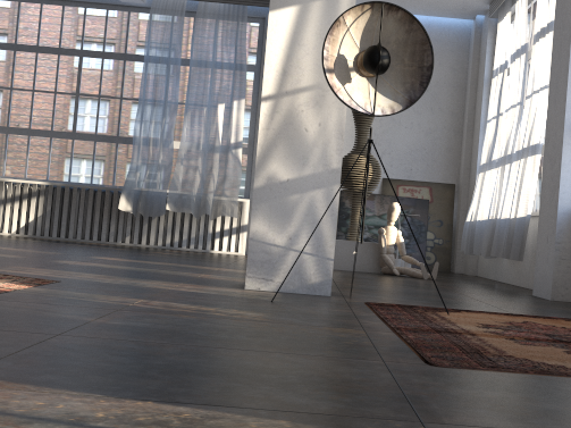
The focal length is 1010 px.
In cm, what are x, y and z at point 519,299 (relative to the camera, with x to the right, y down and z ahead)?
(202, 74, 862)

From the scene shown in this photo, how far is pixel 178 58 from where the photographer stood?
15621 mm

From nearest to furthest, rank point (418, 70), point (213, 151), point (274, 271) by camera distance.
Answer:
point (418, 70), point (274, 271), point (213, 151)

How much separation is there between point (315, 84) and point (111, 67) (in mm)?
9529

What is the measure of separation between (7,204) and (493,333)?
11905 mm

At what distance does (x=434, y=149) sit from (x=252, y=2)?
363 cm

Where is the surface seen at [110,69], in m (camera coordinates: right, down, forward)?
(-2.73, -2.25, 15.83)

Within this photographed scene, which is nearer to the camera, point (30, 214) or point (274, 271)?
point (274, 271)

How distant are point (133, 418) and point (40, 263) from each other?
6055mm

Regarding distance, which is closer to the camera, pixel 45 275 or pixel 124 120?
pixel 45 275

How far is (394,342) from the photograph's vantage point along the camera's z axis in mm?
4076

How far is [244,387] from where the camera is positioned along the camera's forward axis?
8.56 feet

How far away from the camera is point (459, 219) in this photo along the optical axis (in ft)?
50.4

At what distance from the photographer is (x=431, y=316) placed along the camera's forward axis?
221 inches

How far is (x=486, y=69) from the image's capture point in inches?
582

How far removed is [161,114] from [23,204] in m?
2.51

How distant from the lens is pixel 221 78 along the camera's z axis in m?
15.6

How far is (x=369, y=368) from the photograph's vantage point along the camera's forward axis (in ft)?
10.5

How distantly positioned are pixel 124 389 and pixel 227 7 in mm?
13692

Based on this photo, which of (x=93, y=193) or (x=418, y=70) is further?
(x=93, y=193)

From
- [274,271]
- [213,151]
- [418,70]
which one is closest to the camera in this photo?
[418,70]

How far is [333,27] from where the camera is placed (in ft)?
20.6

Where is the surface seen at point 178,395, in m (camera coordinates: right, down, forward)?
(-0.25, 0.43, 2.41)
